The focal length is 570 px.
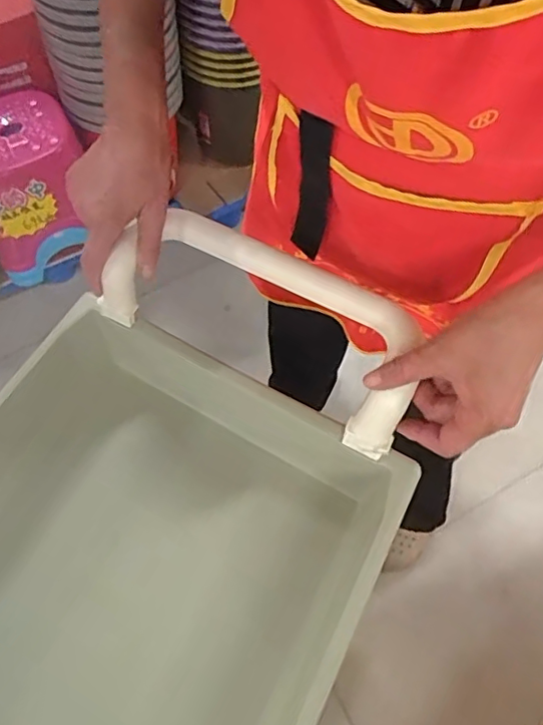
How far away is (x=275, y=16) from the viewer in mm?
295

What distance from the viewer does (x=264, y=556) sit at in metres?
0.522

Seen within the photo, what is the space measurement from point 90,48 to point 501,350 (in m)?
0.980

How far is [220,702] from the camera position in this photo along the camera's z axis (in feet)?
1.551

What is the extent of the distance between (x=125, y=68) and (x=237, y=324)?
990 millimetres

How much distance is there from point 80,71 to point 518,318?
3.226 feet

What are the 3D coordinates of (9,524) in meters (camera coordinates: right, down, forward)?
(-0.237, 0.145, 0.516)

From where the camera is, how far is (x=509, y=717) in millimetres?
1111

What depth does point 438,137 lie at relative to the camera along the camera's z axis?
0.297m

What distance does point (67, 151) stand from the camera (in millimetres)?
1109

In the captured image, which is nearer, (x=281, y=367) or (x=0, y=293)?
(x=281, y=367)

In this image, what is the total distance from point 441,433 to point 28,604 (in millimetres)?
372

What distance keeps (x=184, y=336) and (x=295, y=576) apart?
2.856 ft

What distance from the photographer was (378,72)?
10.44 inches

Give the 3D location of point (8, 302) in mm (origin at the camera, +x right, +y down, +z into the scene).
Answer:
(-683, -157, 1417)

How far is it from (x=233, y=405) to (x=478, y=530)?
2.902 feet

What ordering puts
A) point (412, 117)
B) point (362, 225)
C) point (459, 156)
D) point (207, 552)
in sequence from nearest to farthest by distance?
point (412, 117), point (459, 156), point (362, 225), point (207, 552)

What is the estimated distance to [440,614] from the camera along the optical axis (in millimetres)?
1177

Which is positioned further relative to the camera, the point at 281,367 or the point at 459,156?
the point at 281,367

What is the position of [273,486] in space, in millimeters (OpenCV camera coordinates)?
(0, 112, 545)

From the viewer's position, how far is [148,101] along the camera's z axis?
1.346 ft

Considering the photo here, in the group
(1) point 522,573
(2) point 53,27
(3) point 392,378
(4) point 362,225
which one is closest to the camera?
(3) point 392,378

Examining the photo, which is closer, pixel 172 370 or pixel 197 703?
pixel 197 703
